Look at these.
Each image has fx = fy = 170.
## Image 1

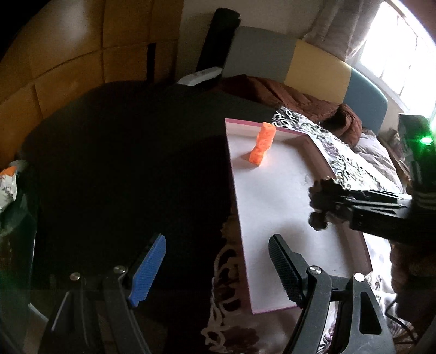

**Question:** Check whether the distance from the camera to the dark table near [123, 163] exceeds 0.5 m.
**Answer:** Nope

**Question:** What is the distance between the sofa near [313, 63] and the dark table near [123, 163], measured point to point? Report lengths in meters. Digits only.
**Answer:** 1.032

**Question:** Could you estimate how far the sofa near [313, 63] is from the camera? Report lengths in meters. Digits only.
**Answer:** 0.606

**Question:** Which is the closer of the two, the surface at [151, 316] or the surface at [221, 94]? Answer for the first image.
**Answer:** surface at [151, 316]

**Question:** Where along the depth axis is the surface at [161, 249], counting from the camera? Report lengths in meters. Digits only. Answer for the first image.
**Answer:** 0.104

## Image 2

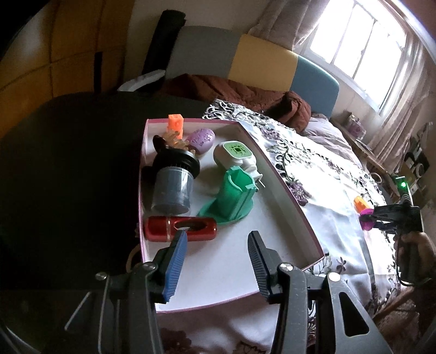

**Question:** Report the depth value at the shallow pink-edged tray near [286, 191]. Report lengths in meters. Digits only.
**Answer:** 0.218

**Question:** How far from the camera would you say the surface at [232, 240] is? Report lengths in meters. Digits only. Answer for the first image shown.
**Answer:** 0.171

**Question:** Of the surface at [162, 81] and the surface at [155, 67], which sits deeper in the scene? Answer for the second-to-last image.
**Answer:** surface at [162, 81]

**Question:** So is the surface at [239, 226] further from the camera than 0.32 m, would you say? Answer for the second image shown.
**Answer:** Nope

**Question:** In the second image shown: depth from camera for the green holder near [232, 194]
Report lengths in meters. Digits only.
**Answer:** 0.166

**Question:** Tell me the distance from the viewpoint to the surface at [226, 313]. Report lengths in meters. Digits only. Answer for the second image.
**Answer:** 0.126

